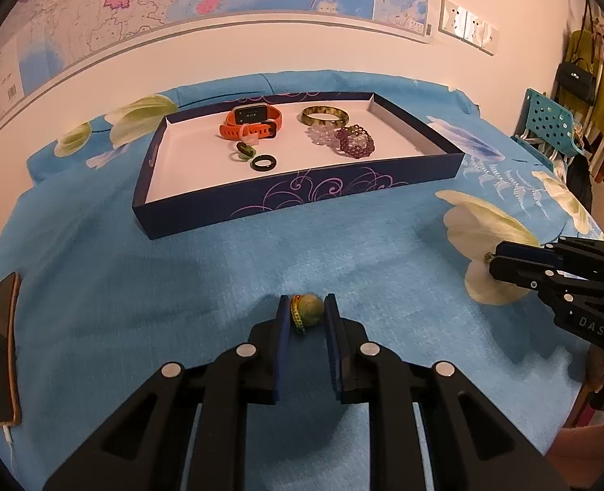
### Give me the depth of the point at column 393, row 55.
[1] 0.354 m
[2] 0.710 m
1

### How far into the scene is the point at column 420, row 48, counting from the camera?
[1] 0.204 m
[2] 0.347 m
2

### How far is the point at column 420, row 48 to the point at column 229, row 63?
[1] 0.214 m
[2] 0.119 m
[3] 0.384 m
3

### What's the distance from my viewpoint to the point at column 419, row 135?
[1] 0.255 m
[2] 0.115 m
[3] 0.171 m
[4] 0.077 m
1

